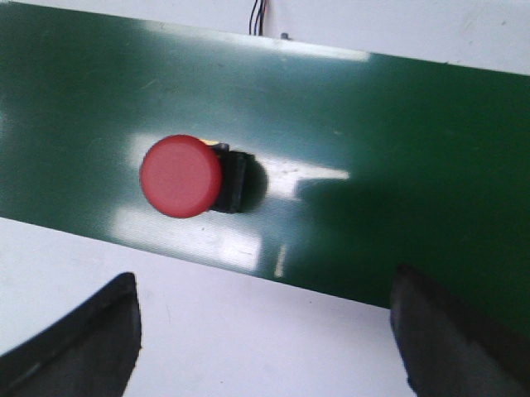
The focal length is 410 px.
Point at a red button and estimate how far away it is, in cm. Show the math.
Pixel: (180, 169)
Opposite edges: (180, 135), (180, 217)
Span in the image = 217 − 135 = 82 px
Physical span ≈ 3.7 cm
Distance = focal length × physical span / span in the image = 410 × 3.7 / 82 = 18.5 cm
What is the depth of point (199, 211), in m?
0.186
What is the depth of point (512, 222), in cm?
22.9
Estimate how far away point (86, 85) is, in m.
0.273
